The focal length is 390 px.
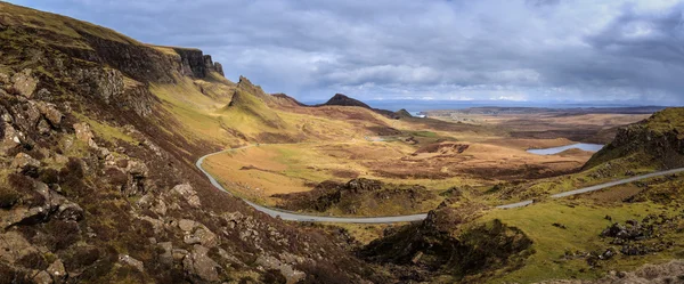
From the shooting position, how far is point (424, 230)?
174 feet

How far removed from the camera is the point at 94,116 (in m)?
40.3

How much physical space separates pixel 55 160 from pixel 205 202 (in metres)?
13.9

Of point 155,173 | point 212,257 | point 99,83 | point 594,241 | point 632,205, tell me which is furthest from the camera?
point 99,83

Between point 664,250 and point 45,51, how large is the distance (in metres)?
77.0

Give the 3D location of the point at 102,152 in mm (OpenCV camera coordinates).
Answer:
(-18692, 799, 30641)

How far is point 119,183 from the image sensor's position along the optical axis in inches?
1119

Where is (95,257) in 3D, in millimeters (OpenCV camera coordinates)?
(-12960, 6046, 20656)

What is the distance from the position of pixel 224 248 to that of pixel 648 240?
38.5 metres

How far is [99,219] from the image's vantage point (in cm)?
2384

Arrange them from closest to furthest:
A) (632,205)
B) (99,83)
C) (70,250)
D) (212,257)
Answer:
1. (70,250)
2. (212,257)
3. (632,205)
4. (99,83)

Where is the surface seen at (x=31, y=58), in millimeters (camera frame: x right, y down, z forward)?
(-39683, -10631, 50250)

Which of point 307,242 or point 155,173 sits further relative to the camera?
point 307,242

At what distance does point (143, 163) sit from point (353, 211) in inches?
2004

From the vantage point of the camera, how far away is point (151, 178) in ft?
108

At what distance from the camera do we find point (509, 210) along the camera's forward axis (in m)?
53.4

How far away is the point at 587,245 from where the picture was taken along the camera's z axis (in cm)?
4050

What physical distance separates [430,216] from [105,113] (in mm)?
42791

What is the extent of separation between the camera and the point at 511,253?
135 ft

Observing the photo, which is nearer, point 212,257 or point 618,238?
point 212,257

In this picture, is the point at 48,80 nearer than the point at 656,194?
Yes

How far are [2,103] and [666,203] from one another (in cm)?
7238

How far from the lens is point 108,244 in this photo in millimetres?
22344
